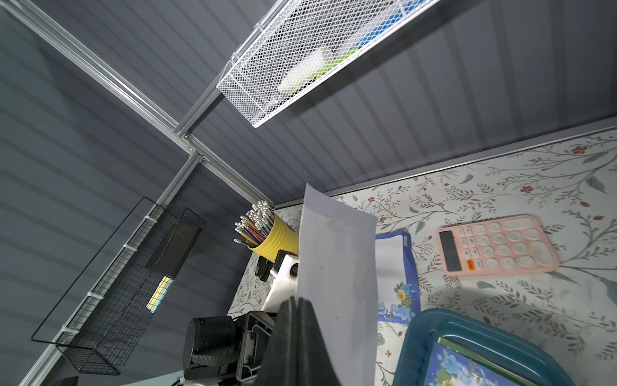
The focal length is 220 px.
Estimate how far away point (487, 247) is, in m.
0.357
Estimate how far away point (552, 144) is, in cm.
39.0
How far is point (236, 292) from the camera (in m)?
0.788
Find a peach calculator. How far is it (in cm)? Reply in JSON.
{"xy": [504, 245], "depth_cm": 34.5}
